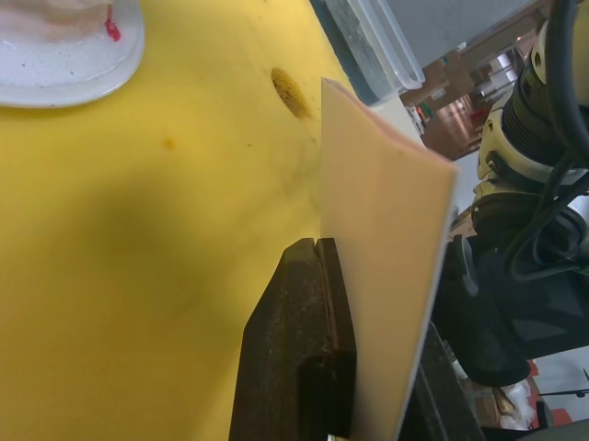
depth check: the point at (248,225) beyond the point at (280,161)?
Nope
Report the depth value at the point at (37,348). Use mm.
Roughly 91mm.
Please report the distance between the lens and the point at (113,250). Use mm.
It's about 114mm away.
How far does the camera sit from the point at (331,284) in mm?
About 67mm.
